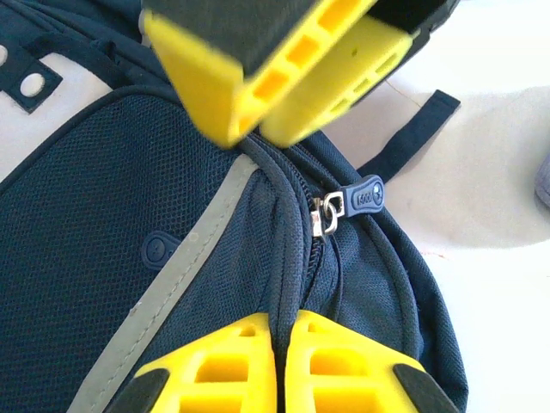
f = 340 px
[INFO] the metal slider seen at column 326, row 215 range from camera: 11 centimetres.
[INFO] the spot at column 407, row 45 range from camera: 12 centimetres.
[INFO] the spot at column 526, row 107 distance to camera: 30 centimetres.
[INFO] the spot at column 98, row 131 vs the spot at column 412, row 353 farther: The spot at column 98, row 131.
[INFO] the spot at column 528, row 72 distance from lens: 31 centimetres.
